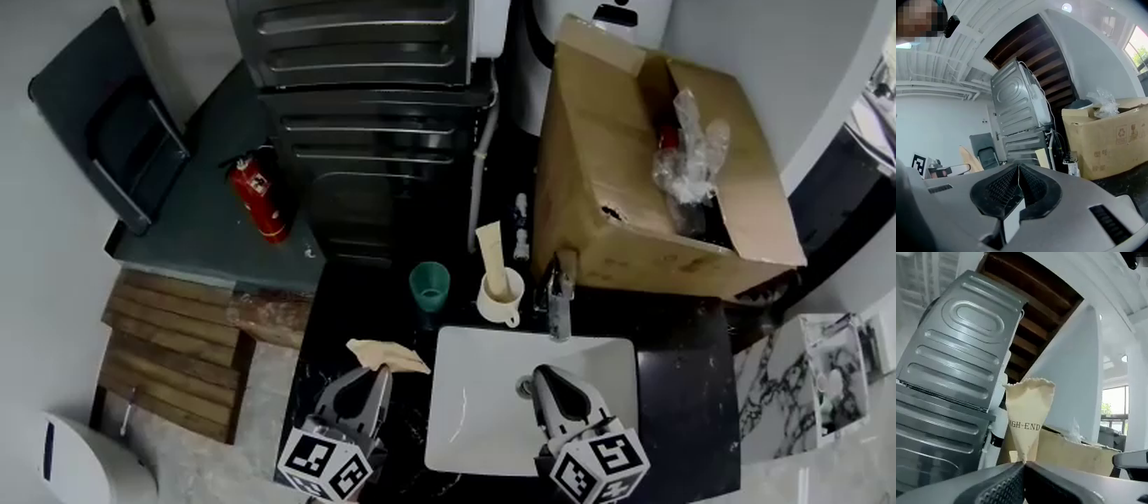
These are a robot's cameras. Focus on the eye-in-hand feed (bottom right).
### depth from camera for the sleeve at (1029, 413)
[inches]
4.1 inches

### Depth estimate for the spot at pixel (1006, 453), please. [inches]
26.5 inches

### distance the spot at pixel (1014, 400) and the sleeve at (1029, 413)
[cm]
1.6 centimeters

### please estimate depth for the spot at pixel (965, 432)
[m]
0.510 meters

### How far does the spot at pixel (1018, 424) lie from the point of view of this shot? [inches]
4.0 inches

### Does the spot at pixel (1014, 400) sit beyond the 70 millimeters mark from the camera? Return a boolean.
True

